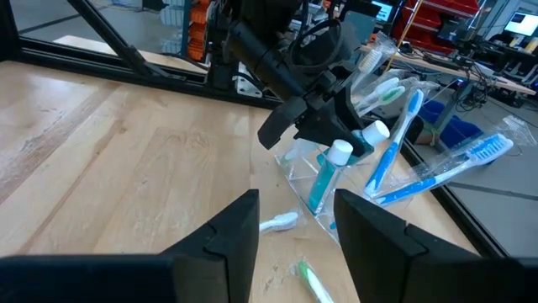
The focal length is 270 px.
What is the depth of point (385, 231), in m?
0.07
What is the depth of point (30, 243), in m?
0.22
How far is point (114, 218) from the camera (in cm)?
26.3
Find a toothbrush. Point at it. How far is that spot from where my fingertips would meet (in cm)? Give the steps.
Where the fingertips would meet: at (296, 199), depth ≈ 10.9 cm
Toothbrush: at (415, 102), depth ≈ 29.7 cm
Ahead = object depth − fingertip depth = 29.7 − 10.9 = 18.8 cm
Right of the fingertips ≈ 15.0 cm
Down from the fingertips ≈ -7.4 cm
Total distance = √(ahead² + right² + down²) = √(18.8² + 15.0² + (-7.4)²) = 25.2 cm
